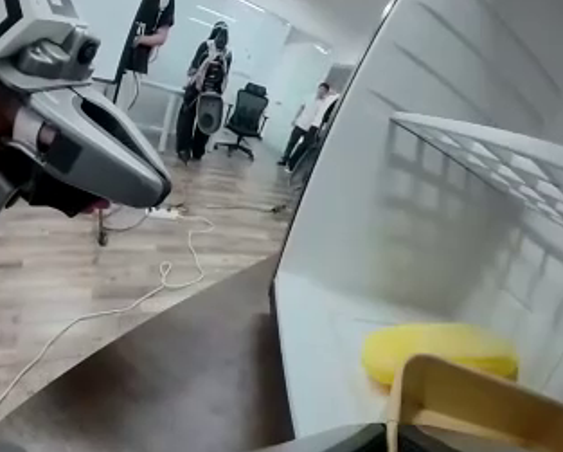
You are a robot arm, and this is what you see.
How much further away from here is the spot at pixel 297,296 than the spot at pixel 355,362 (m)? 0.068
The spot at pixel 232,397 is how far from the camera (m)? 0.192
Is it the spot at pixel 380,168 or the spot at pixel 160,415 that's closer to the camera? spot at pixel 160,415
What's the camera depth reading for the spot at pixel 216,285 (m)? 0.324
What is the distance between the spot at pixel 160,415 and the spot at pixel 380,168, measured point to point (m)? 0.247
